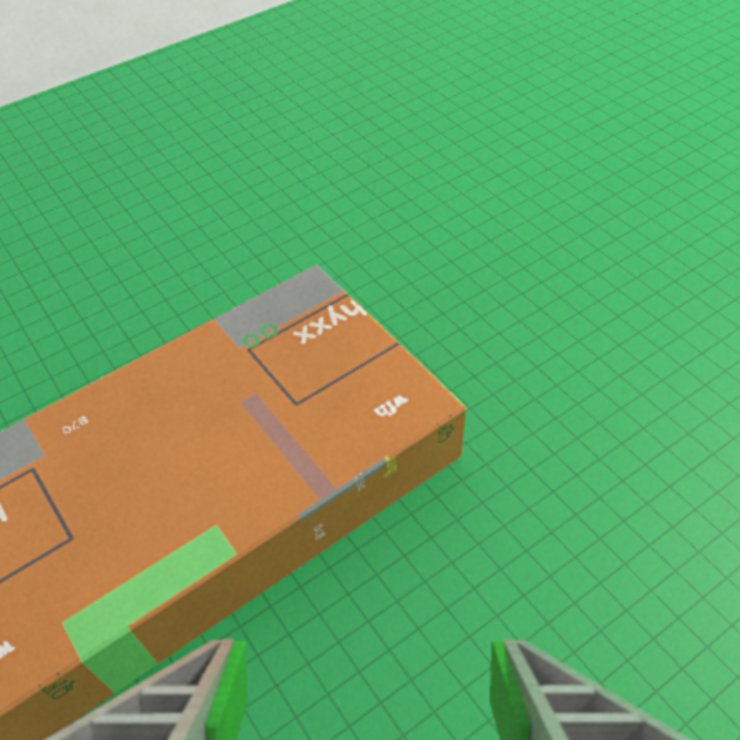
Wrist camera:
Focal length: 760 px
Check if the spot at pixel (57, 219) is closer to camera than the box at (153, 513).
No.
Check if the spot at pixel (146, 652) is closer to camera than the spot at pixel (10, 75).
Yes.
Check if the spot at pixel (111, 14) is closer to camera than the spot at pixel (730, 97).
No.
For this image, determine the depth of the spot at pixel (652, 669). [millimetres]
About 169 mm.
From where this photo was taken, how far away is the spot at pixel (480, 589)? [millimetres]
About 183 mm.
